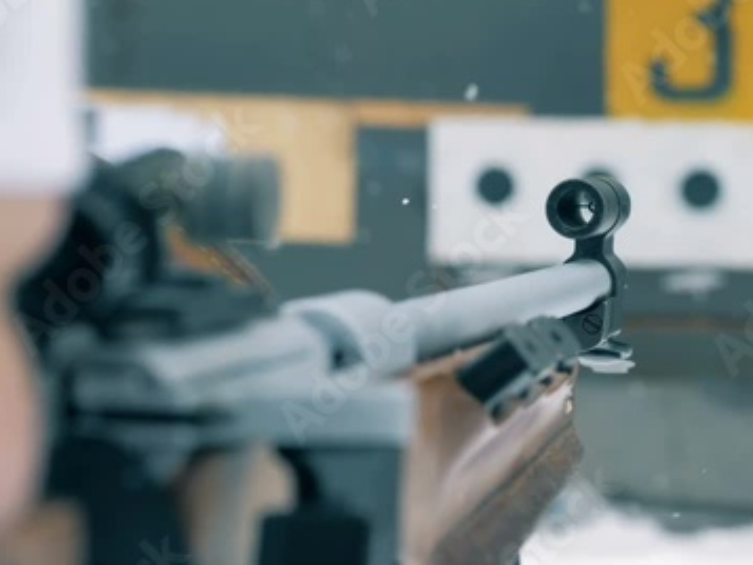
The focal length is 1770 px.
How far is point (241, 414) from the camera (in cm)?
61.1
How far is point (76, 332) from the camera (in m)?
0.595
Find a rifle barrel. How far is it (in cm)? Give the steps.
Position in the image: (503, 304)
Opposite edges: (416, 329), (610, 275)
Span in pixels = sqrt((610 - 416)^2 + (329 - 275)^2) = 201 px
Real span: about 10.0 cm
Depth = focal length * real span / span in pixels = 1770 * 10.0 / 201 = 88.1 cm
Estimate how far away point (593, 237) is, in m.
1.126
